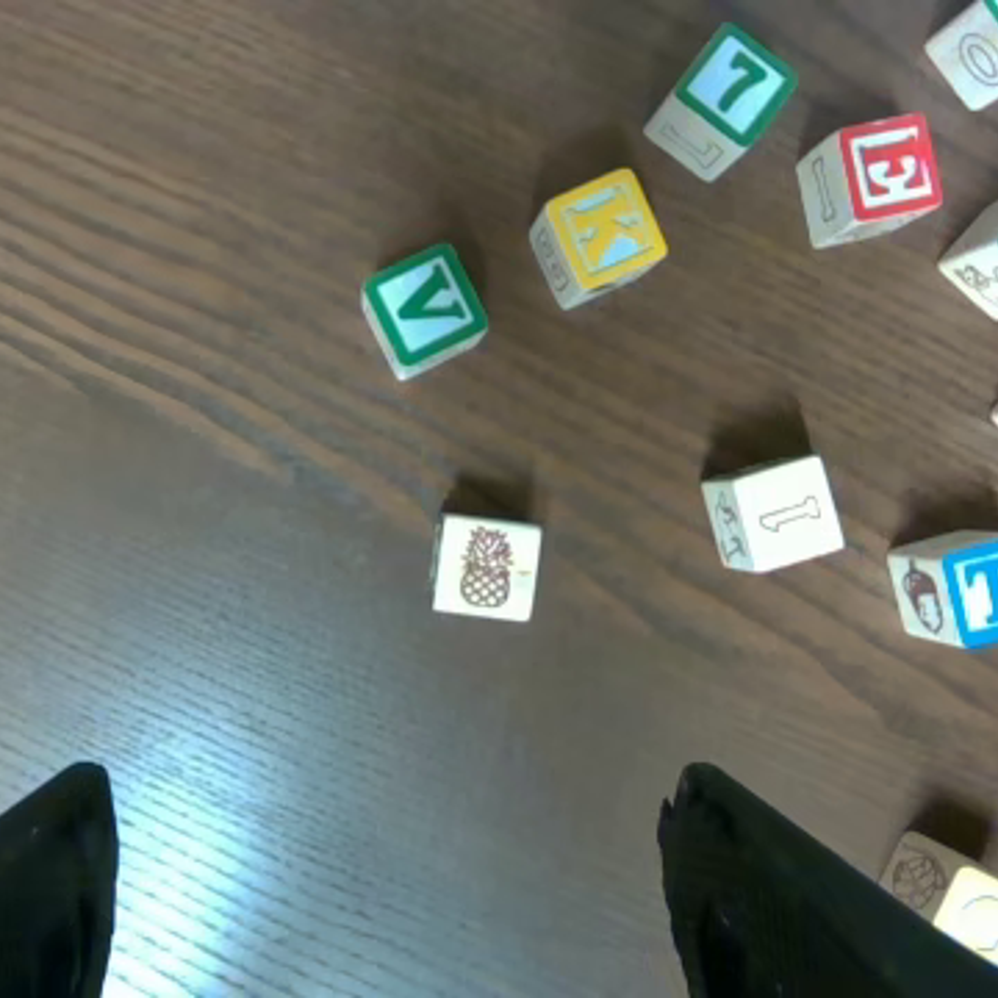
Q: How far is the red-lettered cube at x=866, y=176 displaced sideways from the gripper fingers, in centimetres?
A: Looks like 15.1 centimetres right.
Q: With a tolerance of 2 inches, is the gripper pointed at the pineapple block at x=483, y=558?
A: no
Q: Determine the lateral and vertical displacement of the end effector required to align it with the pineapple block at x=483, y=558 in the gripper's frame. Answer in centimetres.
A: Move 3.1 centimetres right and 6.5 centimetres down.
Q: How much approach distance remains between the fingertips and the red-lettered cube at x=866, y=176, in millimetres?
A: 225 millimetres or so.
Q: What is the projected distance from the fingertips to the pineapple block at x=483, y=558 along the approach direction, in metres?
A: Approx. 0.169 metres.
